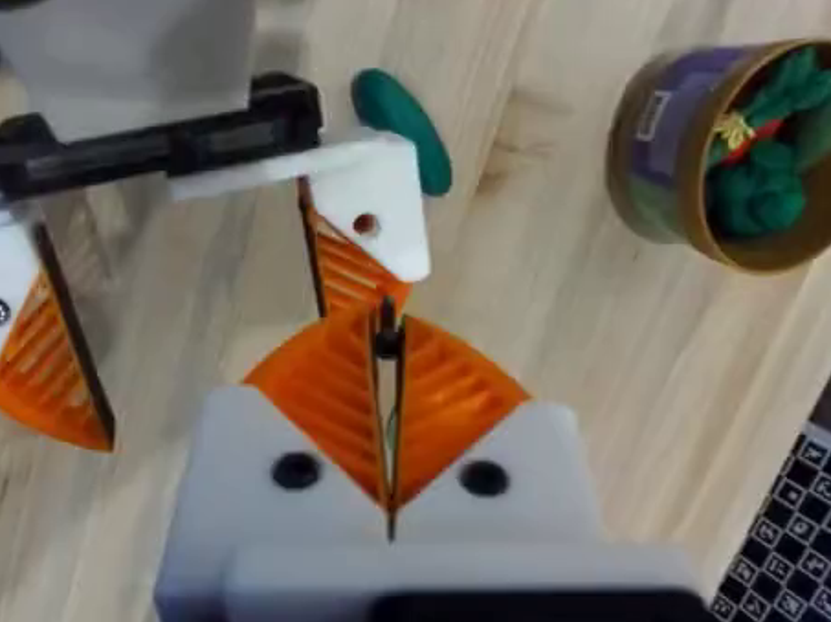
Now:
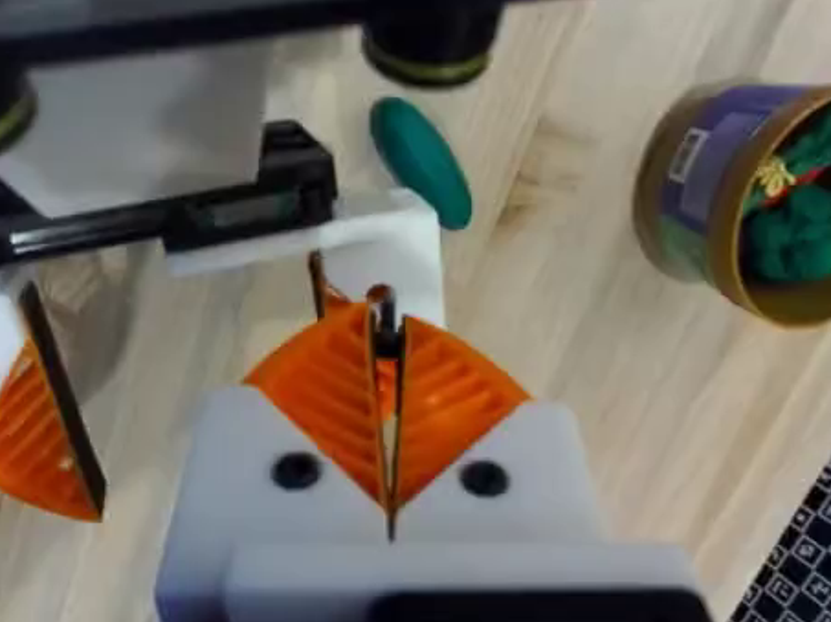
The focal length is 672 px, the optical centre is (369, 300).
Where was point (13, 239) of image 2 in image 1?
[29, 165]
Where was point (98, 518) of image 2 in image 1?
[108, 449]
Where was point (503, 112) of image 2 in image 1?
[477, 82]
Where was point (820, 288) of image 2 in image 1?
[786, 239]
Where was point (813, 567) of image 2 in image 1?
[807, 544]
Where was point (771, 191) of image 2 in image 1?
[732, 145]
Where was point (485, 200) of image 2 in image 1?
[463, 170]
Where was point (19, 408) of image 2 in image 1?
[33, 340]
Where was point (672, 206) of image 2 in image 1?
[640, 164]
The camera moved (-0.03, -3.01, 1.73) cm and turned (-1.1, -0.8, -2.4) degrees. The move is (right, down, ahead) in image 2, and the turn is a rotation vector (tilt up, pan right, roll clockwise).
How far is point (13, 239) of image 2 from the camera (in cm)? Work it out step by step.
Same point in image 1: (29, 165)
Lens distortion: small
Without the rotation = (29, 165) rotated by (1.1, 0.8, 2.4) degrees = (45, 139)
Shift in y = 139 - 239 = -100 px
Pixels from centre = 139 - 300 = -161 px
Depth = (focal length * move down - pixels from centre * move ahead) / shift = (672 * (-3.01) - (-161) * 1.73) / (-100) = (-2022.72 - (-278.53)) / (-100) = -1744.19 / (-100) = 17.4 cm
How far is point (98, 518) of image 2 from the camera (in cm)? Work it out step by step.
Same point in image 1: (108, 449)
Lens distortion: small
Without the rotation = (108, 449) rotated by (1.1, 0.8, 2.4) degrees = (114, 424)
Shift in y = 424 - 518 = -94 px
Pixels from centre = 424 - 300 = 124 px
Depth = (focal length * move down - pixels from centre * move ahead) / shift = (672 * (-3.01) - 124 * 1.73) / (-94) = (-2022.72 - 214.52) / (-94) = -2237.24 / (-94) = 23.8 cm
